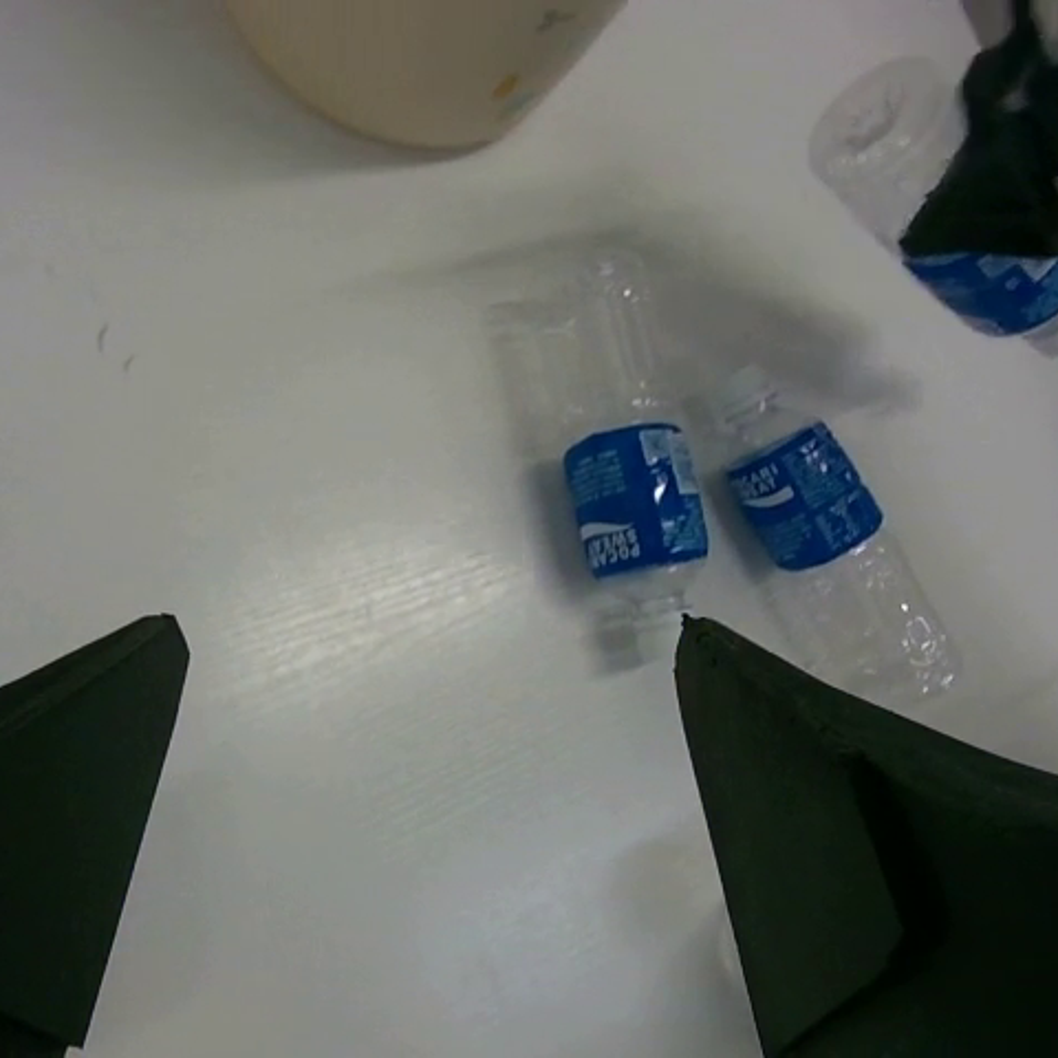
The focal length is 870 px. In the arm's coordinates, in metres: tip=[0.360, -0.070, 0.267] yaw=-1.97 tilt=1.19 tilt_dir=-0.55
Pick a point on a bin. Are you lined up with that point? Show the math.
Bin: at (411, 67)
Going straight down, the gripper lands at: (244, 734)
Gap right in the picture ≈ 0.048 m
Gap up in the picture ≈ 0.299 m
Picture right, in the arm's axes = (cos(yaw), sin(yaw)) = (cos(-1.97), sin(-1.97)) = (-0.389, -0.921)
Picture up, in the arm's axes = (-sin(yaw), cos(yaw)) = (0.921, -0.389)
Move = gap right · picture right + gap up · picture up = 0.048 · (-0.389, -0.921) + 0.299 · (0.921, -0.389) = (0.257, -0.161) m
Goal = tip + move = (0.360, -0.070) + (0.257, -0.161) = (0.617, -0.231) m
Length of the move = √(0.257² + (-0.161)²) = 0.303 m
Lined up (within 0.02 m)? 0.303 ≥ 0.02, so no
